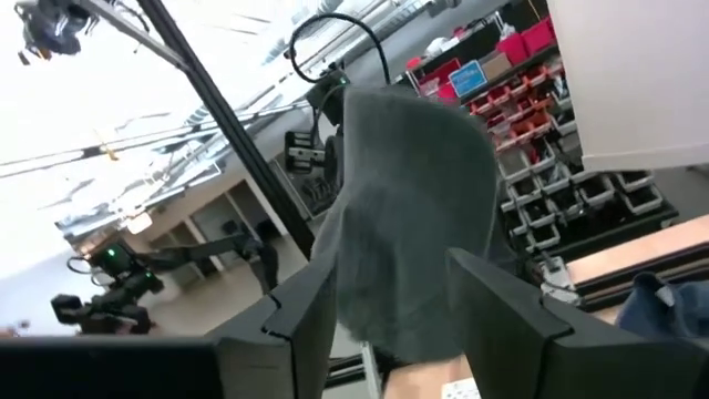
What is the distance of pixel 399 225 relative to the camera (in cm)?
14.2

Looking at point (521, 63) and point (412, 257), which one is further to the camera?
point (521, 63)

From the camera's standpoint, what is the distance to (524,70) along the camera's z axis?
2051 millimetres

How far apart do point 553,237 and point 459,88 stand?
113.6 centimetres

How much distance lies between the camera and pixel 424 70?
4415 millimetres

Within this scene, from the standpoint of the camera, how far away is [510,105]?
2160 millimetres

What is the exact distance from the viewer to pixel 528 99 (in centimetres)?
210.4

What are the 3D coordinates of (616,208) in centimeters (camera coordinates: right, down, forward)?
(156.1, 3.9, 211.1)

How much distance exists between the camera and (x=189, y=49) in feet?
2.405

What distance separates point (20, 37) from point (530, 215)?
3.639 m

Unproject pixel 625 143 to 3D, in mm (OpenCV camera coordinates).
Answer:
(221, -48, 289)

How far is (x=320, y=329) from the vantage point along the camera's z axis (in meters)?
0.078

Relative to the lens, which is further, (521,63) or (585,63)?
(521,63)

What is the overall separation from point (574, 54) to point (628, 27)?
0.155ft

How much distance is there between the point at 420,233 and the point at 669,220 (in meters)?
2.532

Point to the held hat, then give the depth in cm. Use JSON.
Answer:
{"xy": [410, 223], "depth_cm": 14.2}

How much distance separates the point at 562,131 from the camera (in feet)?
6.786

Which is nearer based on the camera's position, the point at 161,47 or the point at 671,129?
the point at 671,129
